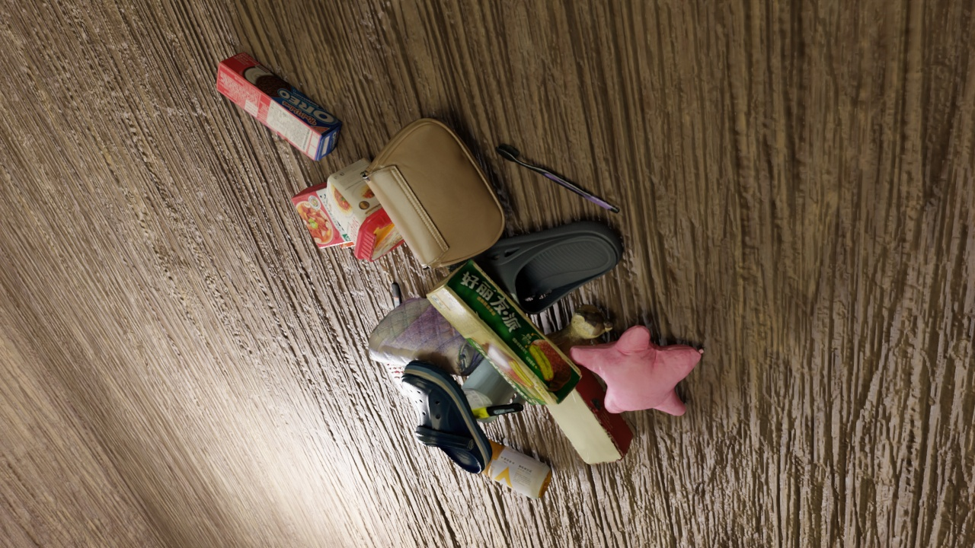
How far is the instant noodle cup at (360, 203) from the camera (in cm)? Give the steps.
Edge pixels: (341, 169), (379, 258)
Physical size across the view ~ 15.1 cm
Size in the image = sqrt((379 - 341)**2 + (258 - 169)**2) = 97 px
Focal length ~ 700 px
Depth = focal length * physical size / size in the image = 700 * 15.1 / 97 = 109.0 cm
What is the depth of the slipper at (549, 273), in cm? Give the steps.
Edge pixels: (501, 288), (606, 224)
Physical size across the view ~ 17.6 cm
Size in the image = sqrt((606 - 501)**2 + (288 - 224)**2) = 123 px
Depth = focal length * physical size / size in the image = 700 * 17.6 / 123 = 100.2 cm
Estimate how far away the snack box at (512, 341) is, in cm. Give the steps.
Edge pixels: (448, 276), (566, 396)
Physical size across the view ~ 24.9 cm
Size in the image = sqrt((566 - 448)**2 + (396 - 276)**2) = 168 px
Depth = focal length * physical size / size in the image = 700 * 24.9 / 168 = 103.8 cm
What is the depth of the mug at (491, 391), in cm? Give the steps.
Edge pixels: (483, 359), (505, 410)
Physical size across the view ~ 9.4 cm
Size in the image = sqrt((505 - 483)**2 + (410 - 359)**2) = 56 px
Depth = focal length * physical size / size in the image = 700 * 9.4 / 56 = 117.5 cm
